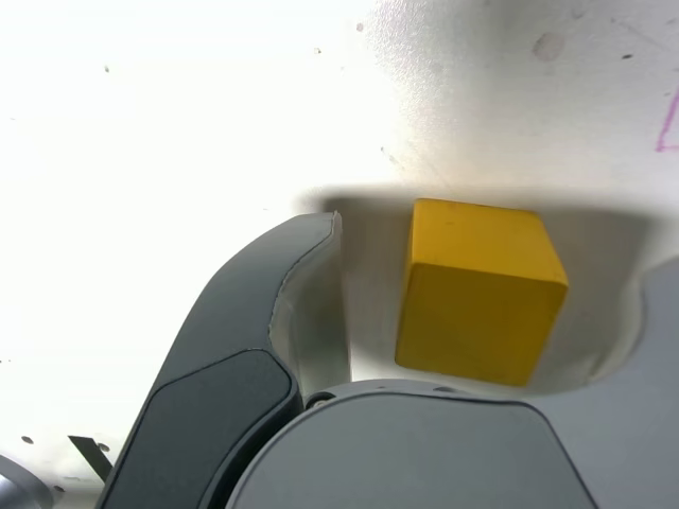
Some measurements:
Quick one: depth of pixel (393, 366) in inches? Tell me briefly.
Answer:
About 7.3 inches from the camera.
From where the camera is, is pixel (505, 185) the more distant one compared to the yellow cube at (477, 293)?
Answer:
Yes
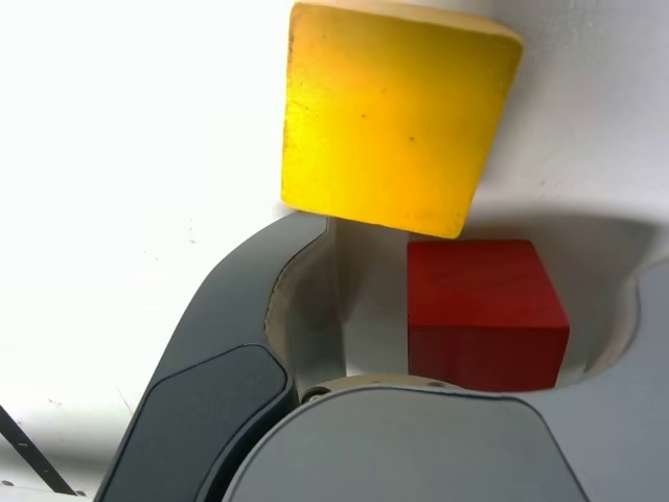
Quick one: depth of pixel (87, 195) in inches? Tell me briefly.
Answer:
About 5.8 inches from the camera.
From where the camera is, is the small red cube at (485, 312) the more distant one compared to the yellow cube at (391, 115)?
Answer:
Yes
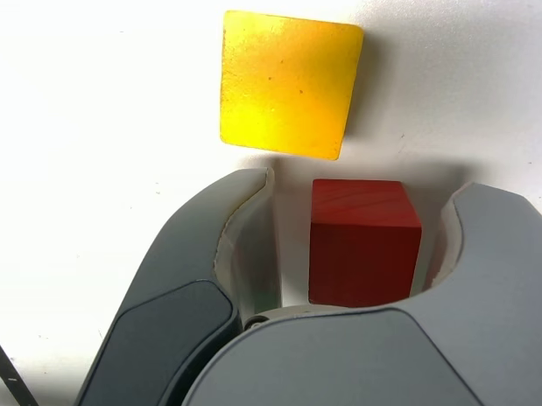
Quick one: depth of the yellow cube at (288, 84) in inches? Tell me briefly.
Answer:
About 4.1 inches from the camera.
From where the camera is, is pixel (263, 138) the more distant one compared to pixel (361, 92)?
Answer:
No
